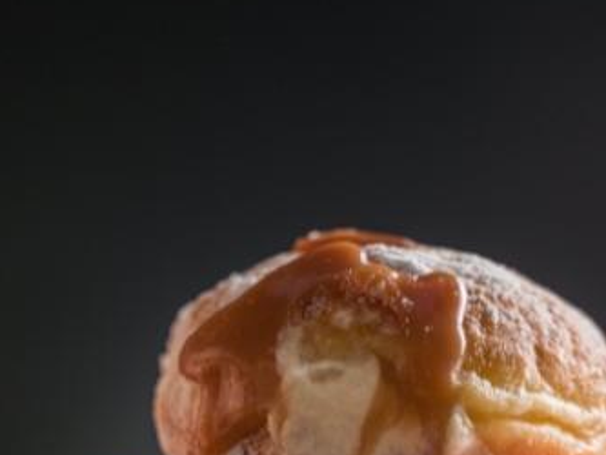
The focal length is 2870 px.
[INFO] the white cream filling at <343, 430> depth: 54cm
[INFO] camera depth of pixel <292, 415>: 54cm
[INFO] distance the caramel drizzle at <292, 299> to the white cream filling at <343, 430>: 3cm
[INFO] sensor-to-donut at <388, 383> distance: 53cm
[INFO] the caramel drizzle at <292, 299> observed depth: 54cm
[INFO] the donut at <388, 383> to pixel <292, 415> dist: 2cm
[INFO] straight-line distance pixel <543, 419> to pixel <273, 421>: 5cm
